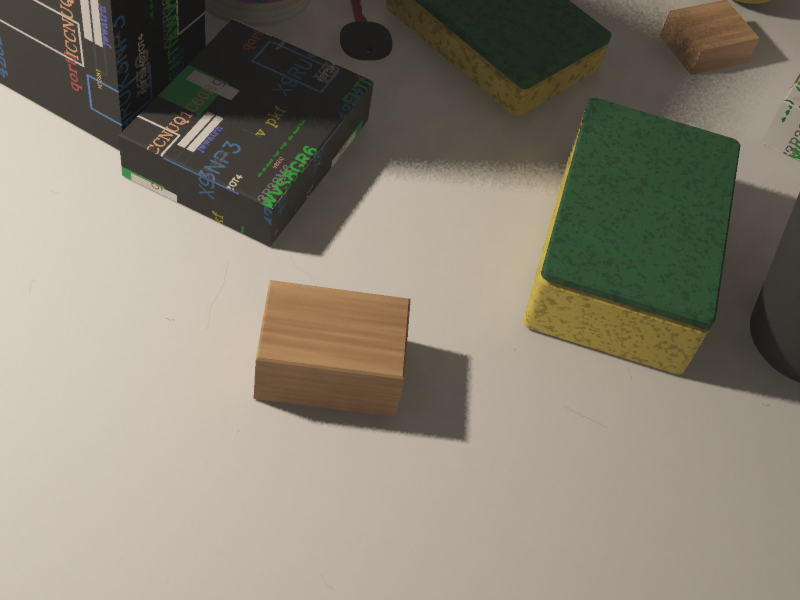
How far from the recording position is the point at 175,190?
0.497 m

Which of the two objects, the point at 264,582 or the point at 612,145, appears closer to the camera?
the point at 264,582

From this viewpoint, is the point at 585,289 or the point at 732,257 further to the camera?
the point at 732,257

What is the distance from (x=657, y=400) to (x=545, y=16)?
213 millimetres

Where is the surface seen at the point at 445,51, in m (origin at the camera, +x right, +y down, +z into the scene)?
(0.023, -0.126, 0.578)

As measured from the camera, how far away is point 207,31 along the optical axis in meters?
0.572

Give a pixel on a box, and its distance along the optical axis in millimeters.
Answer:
(246,130), 499 millimeters

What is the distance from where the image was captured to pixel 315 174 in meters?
0.509

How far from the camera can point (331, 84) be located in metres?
0.523

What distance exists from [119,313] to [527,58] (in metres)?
0.232

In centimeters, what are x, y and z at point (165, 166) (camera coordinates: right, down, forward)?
(-10.0, -5.7, 48.8)

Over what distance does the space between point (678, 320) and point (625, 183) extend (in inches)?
2.74

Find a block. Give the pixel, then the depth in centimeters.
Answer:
[709,36], 59.5 centimeters

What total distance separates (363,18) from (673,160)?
0.185m

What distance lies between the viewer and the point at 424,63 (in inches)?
22.81

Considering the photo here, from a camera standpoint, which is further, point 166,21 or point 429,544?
point 166,21

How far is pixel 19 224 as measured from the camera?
48.6 centimetres

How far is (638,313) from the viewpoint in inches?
18.07

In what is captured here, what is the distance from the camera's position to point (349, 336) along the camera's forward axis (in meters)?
0.438
